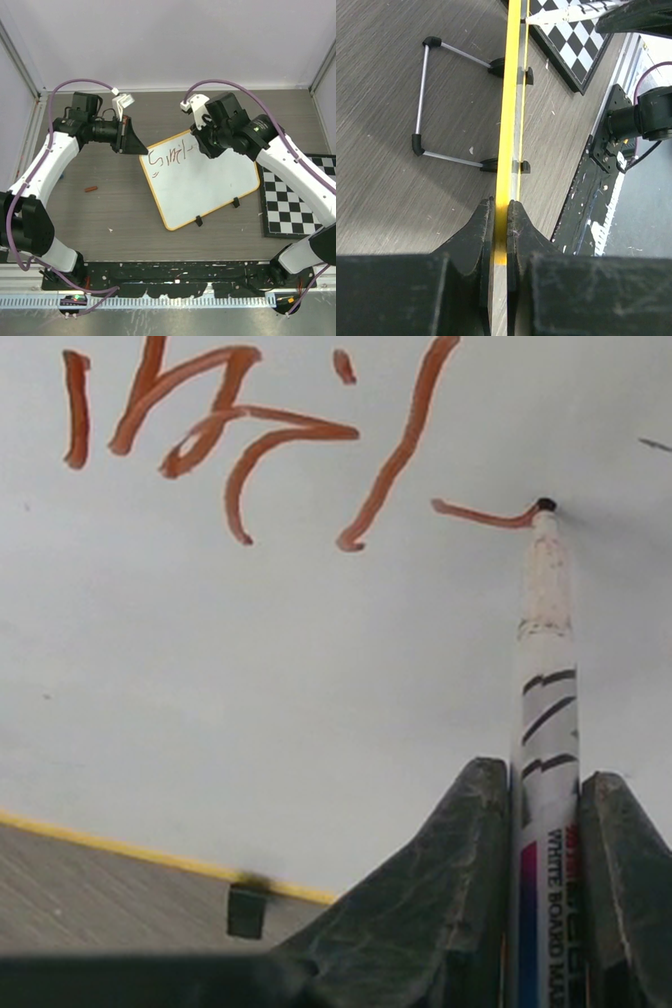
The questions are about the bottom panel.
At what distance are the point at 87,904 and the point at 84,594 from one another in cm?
18.8

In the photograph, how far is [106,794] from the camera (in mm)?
368

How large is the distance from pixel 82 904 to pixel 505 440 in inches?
11.74

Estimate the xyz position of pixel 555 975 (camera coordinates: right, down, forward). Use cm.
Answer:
(2.5, 3.4, 10.8)

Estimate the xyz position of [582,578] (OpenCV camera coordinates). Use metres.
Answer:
(0.050, -0.019, 0.194)

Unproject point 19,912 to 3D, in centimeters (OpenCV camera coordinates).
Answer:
(-11.8, 9.3, 41.2)

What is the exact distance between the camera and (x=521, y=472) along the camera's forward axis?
17.7 cm

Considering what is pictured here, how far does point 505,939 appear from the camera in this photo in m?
0.11

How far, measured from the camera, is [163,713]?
1.019ft

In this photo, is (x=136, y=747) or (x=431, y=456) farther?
(x=136, y=747)

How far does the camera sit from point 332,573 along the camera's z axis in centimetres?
22.4

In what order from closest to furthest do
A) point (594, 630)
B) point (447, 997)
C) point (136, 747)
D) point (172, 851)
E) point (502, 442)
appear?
1. point (447, 997)
2. point (502, 442)
3. point (594, 630)
4. point (136, 747)
5. point (172, 851)

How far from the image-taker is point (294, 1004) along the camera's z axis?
40 mm

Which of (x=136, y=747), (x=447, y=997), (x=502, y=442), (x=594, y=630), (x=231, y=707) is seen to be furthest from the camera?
(x=136, y=747)

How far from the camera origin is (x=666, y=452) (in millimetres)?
159

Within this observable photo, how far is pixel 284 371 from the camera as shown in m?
0.17

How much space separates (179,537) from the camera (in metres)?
0.23

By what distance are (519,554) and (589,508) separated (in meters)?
0.02

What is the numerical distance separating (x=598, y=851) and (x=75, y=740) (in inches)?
10.12

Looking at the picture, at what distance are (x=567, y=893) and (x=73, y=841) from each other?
12.51 inches

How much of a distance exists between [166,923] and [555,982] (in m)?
0.32

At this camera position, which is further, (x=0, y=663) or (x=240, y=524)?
(x=0, y=663)

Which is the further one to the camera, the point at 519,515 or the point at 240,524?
the point at 240,524
